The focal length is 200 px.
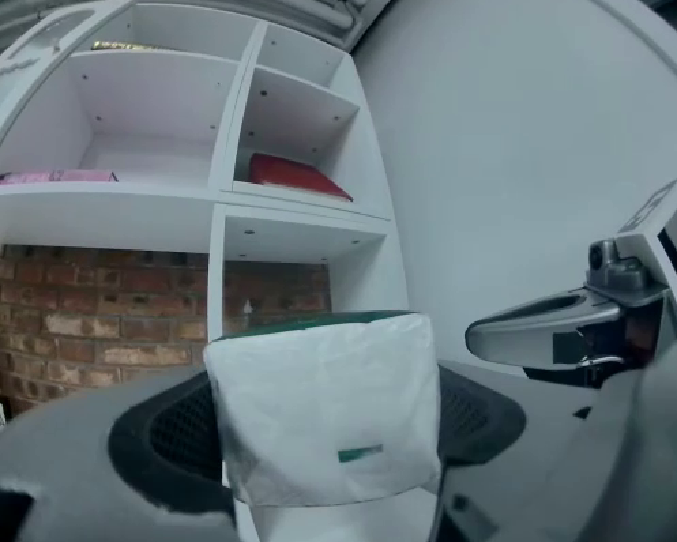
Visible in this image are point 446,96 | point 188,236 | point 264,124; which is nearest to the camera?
point 188,236

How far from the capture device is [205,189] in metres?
0.207

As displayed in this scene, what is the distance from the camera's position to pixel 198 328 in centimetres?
41.7

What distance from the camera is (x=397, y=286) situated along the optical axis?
1.088ft

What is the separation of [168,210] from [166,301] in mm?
295

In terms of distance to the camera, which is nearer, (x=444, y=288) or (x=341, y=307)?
(x=341, y=307)

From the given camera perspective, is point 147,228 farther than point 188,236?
No

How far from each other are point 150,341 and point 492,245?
2.957ft

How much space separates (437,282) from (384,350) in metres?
0.663

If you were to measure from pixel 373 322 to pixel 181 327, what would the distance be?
1.685 ft

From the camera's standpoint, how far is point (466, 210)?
1.854 feet

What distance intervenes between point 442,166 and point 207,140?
0.732m

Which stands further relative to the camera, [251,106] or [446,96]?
[446,96]

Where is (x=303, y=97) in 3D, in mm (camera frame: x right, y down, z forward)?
(-75, -385, 366)

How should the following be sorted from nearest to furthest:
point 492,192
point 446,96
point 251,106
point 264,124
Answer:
1. point 251,106
2. point 264,124
3. point 492,192
4. point 446,96

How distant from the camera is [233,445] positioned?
2.17 inches

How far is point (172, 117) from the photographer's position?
327 mm

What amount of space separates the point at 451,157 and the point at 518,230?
327 millimetres

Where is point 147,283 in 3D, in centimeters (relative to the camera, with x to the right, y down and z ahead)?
(-44.1, 3.4, 36.9)

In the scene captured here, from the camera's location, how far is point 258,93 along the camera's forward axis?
1.095ft

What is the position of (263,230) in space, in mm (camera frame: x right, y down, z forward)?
(-106, -57, 275)

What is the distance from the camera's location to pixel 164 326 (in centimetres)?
37.6

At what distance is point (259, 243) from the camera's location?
0.323 metres
